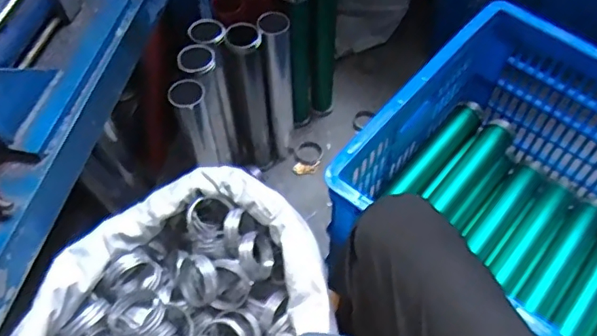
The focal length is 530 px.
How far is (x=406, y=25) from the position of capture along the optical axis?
1.26m

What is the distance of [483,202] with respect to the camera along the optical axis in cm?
101.6

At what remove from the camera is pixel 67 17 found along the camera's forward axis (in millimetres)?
634

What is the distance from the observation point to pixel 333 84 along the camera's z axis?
1188 millimetres

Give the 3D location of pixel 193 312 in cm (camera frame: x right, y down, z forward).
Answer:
(-11.9, 16.4, 59.5)

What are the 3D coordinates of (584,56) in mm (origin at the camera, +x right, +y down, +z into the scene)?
(421, -164, 770)

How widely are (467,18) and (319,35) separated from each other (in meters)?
0.38

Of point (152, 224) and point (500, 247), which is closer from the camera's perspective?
point (152, 224)

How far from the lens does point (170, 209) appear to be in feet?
2.02

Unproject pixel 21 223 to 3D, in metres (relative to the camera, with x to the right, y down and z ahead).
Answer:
(-0.267, 0.054, 0.513)

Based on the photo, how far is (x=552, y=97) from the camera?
86.0cm

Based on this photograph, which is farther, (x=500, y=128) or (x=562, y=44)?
(x=500, y=128)

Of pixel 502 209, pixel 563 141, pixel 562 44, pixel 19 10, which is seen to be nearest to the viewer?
pixel 19 10

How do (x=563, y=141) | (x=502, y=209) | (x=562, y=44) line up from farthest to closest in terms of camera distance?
(x=502, y=209)
(x=563, y=141)
(x=562, y=44)

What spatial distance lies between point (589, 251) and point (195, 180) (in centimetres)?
72.7

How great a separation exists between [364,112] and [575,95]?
1.546 feet

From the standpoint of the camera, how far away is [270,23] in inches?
33.95

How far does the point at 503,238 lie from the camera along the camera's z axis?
1.02 meters

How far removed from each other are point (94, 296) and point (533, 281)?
81.2cm

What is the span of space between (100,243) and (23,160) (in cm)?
11.7

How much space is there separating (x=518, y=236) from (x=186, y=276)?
2.234 ft

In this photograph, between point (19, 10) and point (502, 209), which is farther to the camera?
point (502, 209)

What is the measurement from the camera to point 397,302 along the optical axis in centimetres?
48.3
